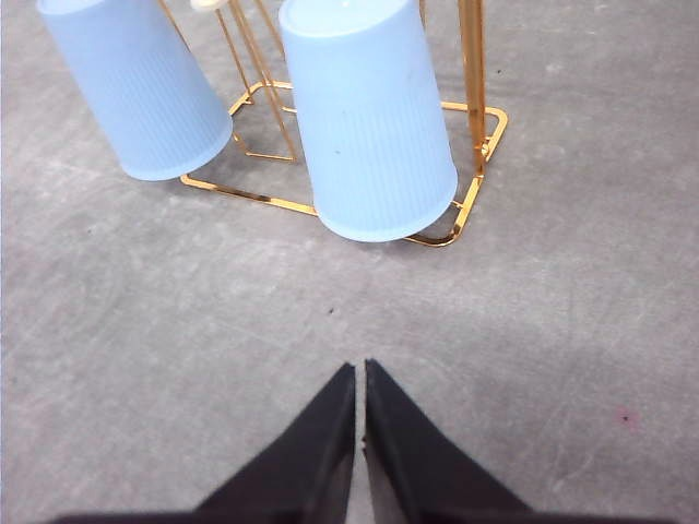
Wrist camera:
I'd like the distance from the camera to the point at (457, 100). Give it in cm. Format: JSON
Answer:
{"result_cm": 37.5}
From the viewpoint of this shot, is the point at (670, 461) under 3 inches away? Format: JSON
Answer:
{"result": false}
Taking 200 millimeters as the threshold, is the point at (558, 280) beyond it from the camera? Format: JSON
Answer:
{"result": true}
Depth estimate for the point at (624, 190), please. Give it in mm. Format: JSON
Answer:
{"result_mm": 294}
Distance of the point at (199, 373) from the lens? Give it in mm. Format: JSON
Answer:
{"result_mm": 283}
